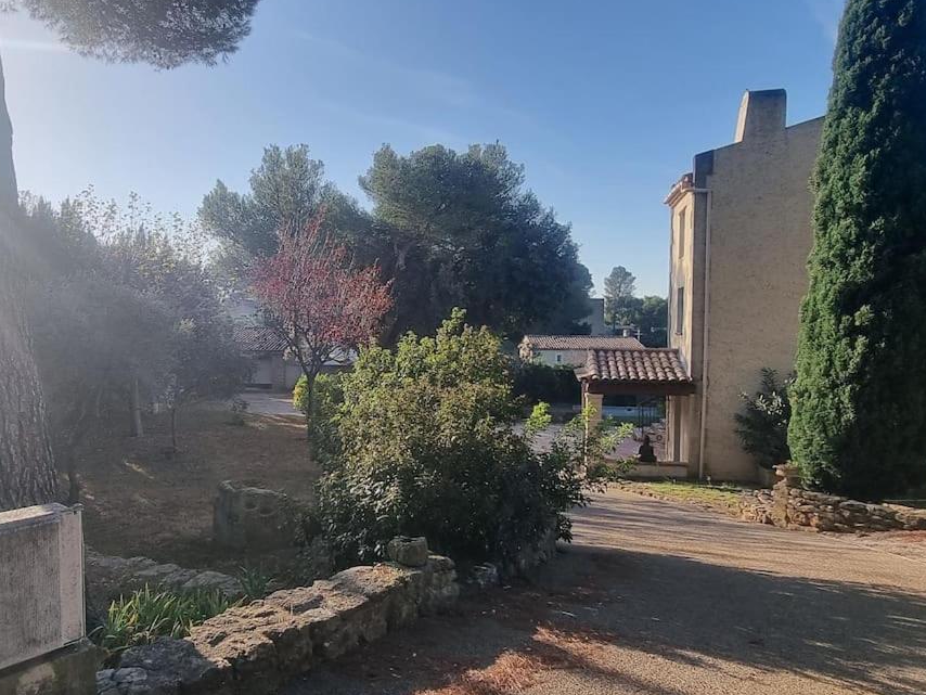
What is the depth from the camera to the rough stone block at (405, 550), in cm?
457.8
